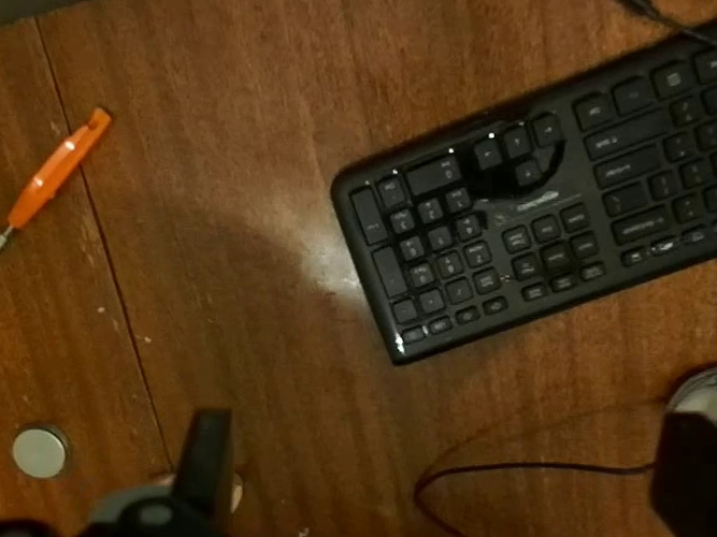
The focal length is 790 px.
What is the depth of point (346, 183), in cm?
51.3
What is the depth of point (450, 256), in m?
0.520
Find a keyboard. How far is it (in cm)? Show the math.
Location: (636, 171)
Opposite edges: (641, 51), (712, 257)
Size in pixels = √((712 - 641)² + (257 - 51)²) = 218 px
Physical size ≈ 13.8 cm
Distance = focal length · physical size / size in pixels = 790 · 13.8 / 218 = 50.0 cm
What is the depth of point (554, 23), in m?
0.482
